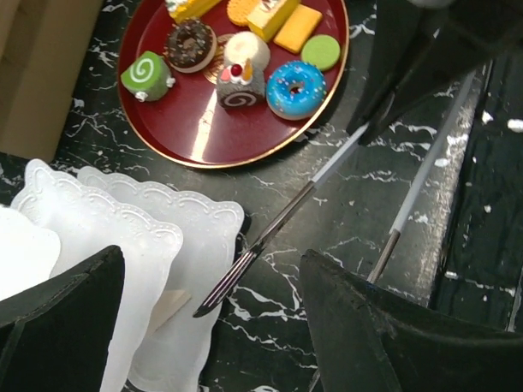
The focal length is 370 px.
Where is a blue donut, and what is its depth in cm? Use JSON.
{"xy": [296, 88], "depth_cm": 43.8}
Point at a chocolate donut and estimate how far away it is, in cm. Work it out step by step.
Position in the image: (191, 42)
Edges: (175, 69), (205, 24)
Apparent span = sqrt((205 - 175)^2 + (69 - 24)^2) = 54 px
Physical span ≈ 6.8 cm
Distance = focal length * physical span / apparent span = 370 * 6.8 / 54 = 46.6 cm
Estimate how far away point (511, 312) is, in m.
0.354
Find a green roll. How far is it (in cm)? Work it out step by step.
Position in the image: (146, 76)
Edges: (133, 61), (165, 94)
Apparent span = sqrt((165 - 133)^2 + (94 - 61)^2) = 46 px
Physical span ≈ 5.8 cm
Distance = focal length * physical span / apparent span = 370 * 5.8 / 46 = 46.7 cm
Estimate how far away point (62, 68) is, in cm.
51.7
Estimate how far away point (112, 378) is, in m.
0.325
